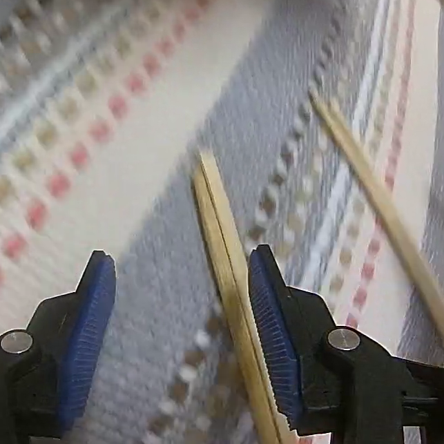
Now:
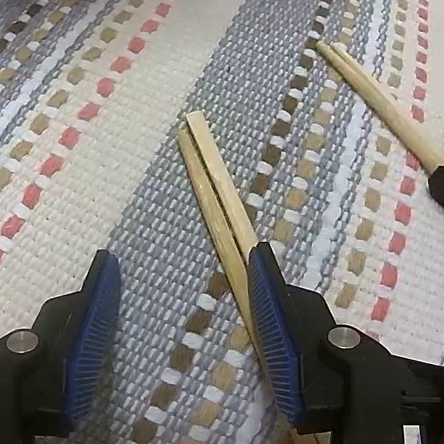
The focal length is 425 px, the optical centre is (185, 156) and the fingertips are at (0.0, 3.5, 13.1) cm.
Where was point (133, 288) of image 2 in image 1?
[134, 321]
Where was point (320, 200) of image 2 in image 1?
[303, 252]
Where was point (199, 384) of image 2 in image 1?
[191, 412]
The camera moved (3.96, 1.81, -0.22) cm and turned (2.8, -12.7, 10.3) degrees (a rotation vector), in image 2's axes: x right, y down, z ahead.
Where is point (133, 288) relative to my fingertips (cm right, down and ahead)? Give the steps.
Same point in image 1: (134, 321)
Lens distortion: significant, but it mostly cancels in the depth
With the camera's turn undone = (134, 321) rotated by (-2.8, 12.7, -10.3) degrees = (261, 344)
Parallax in x = 261 - 133 = 128 px
Pixels from centre = 261 - 185 = 76 px
Depth = (focal length * move right - pixels from centre * move ahead) / parallax = (425 * 3.96 - 76 * (-0.22)) / 128 = (1683 - (-16.72)) / 128 = 1699.72 / 128 = 13.3 cm
Right of the camera: about -1.7 cm
Down from the camera: about 4.3 cm
Offset = (right, down, depth) - fingertips = (-1.7, 4.3, 13.3) - (0.0, 3.5, 13.1) = (-1.7, 0.8, 0.2) cm
Between the fingers? yes
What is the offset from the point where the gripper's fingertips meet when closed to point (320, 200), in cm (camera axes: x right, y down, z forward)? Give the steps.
Same point in image 1: (303, 252)
Lens distortion: small
With the camera's turn undone = (303, 252) rotated by (-2.8, 12.7, -10.3) degrees = (435, 250)
Parallax in x = 435 - 320 = 115 px
Pixels from centre = 435 - 185 = 250 px
Depth = (focal length * move right - pixels from centre * move ahead) / parallax = (425 * 3.96 - 250 * (-0.22)) / 115 = (1683 - (-55)) / 115 = 1738 / 115 = 15.1 cm
Right of the camera: about 5.0 cm
Down from the camera: about 1.6 cm
Offset = (right, down, depth) - fingertips = (5.0, 1.6, 15.1) - (0.0, 3.5, 13.1) = (5.0, -1.9, 2.0) cm
Between the fingers? no
